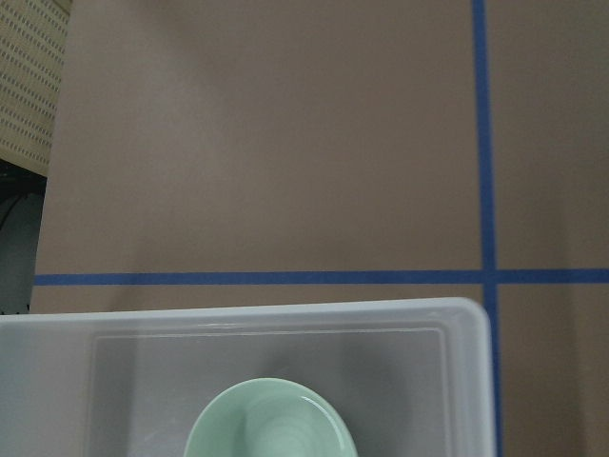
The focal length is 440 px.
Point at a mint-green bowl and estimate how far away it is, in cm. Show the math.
Pixel: (265, 416)
Opposite edges: (199, 417), (340, 417)
Apparent size = 340 - 199 = 141 px
Physical size ≈ 9.7 cm
Distance from the camera = focal length * physical size / apparent size = 440 * 9.7 / 141 = 30.3 cm
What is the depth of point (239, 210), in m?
0.37
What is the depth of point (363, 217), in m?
0.34
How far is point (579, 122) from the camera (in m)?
0.32
